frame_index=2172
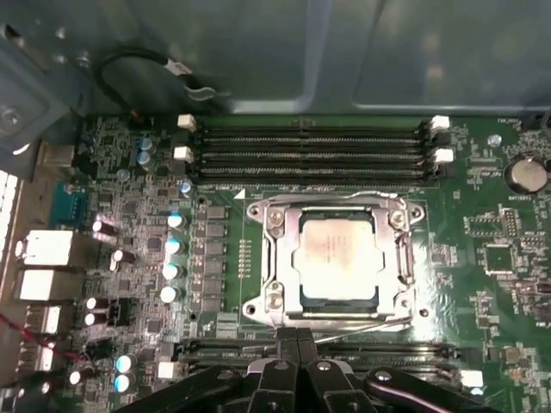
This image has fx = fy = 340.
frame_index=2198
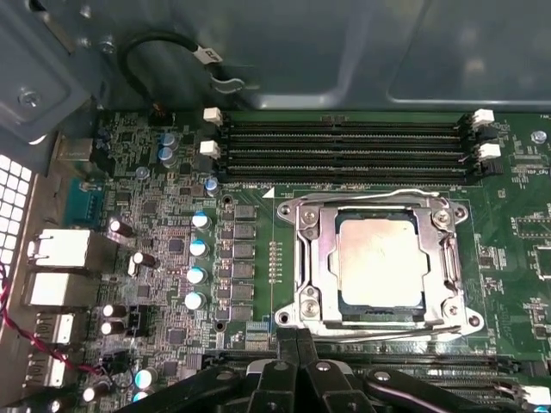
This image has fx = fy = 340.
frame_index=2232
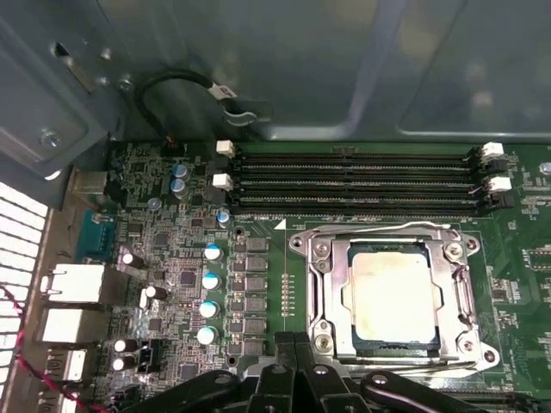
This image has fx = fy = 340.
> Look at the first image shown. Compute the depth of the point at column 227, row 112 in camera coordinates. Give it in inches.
About 8.5 inches.
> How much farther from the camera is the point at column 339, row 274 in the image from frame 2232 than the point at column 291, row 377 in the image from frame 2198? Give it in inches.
2.9 inches.
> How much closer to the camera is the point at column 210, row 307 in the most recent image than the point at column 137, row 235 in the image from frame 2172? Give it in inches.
1.2 inches.
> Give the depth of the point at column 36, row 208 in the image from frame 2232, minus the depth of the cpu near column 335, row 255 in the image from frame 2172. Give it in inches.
-1.5 inches.
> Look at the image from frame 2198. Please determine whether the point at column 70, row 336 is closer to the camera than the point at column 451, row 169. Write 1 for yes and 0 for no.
1
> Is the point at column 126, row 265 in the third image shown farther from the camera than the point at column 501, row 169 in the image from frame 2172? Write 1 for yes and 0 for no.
0
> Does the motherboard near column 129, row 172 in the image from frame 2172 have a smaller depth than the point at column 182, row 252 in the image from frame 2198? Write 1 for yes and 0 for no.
0
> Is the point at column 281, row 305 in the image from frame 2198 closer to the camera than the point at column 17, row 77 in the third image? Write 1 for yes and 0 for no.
0
